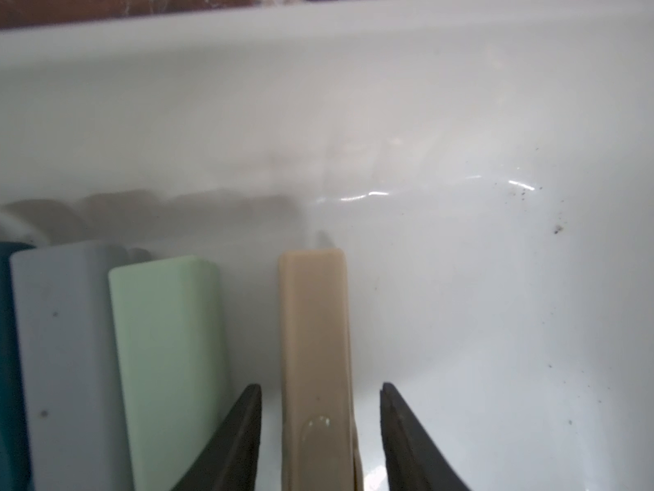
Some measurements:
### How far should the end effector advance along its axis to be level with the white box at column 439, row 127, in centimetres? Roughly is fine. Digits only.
6

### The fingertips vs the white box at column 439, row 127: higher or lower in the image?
Lower

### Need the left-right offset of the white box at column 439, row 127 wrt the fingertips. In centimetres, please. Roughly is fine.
right 5

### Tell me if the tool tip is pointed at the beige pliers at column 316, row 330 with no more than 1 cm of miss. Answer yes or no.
No

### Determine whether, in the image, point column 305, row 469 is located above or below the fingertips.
Below

